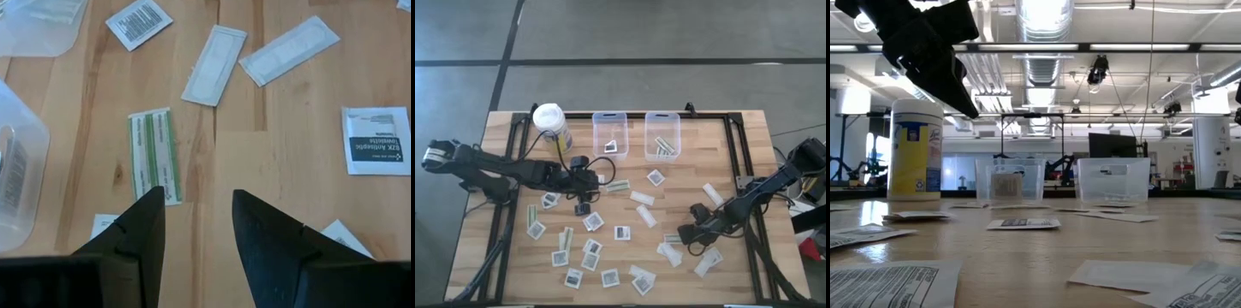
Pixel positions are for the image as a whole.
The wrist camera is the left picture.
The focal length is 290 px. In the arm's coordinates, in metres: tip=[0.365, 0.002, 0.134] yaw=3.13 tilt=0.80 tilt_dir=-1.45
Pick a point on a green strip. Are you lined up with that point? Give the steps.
Green strip: at (152, 155)
Going straight down, the gripper lands at: (212, 243)
Error right in the image ≈ -0.049 m
Error up in the image ≈ 0.074 m
Image right, in the arm's axes = (cos(yaw), sin(yaw)) = (cos(3.13), sin(3.13)) = (-1.000, 0.012)
Image up, in the arm's axes = (-sin(yaw), cos(yaw)) = (-0.012, -1.000)
Move = error right × image right + error up × image up = -0.049 × (-1.000, 0.012) + 0.074 × (-0.012, -1.000) = (0.048, -0.075) m
New position = tip + move = (0.365, 0.002) + (0.048, -0.075) = (0.413, -0.073) m
Distance to move = √(0.048² + (-0.075)²) = 0.089 m
Lined up (within 0.02 m)? 0.089 ≥ 0.02, so no
